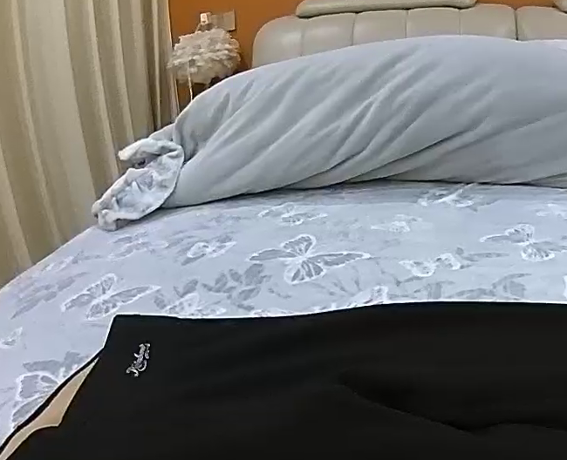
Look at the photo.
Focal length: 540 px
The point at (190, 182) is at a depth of ninety-seven centimetres.
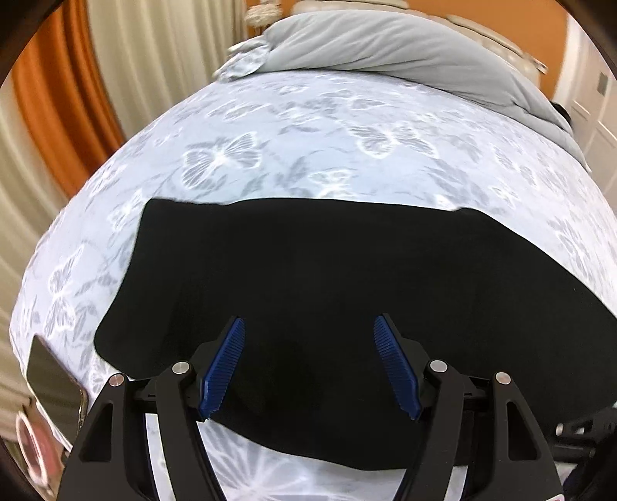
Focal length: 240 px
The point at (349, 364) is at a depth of fourteen centimetres.
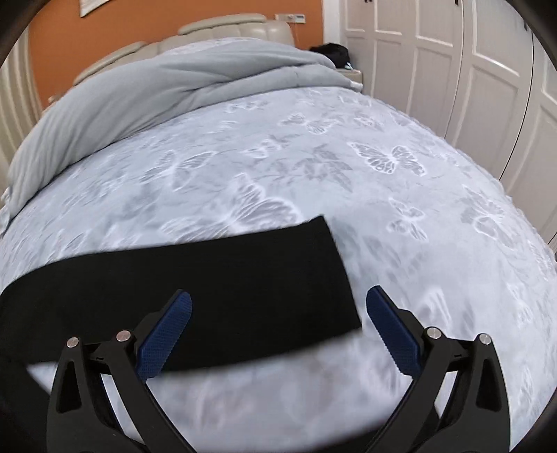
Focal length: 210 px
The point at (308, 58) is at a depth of seventy-one centimetres.
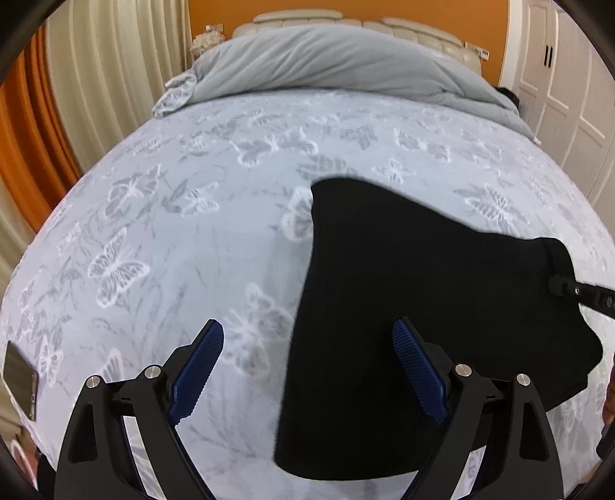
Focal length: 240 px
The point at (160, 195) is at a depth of twenty-nine centimetres.
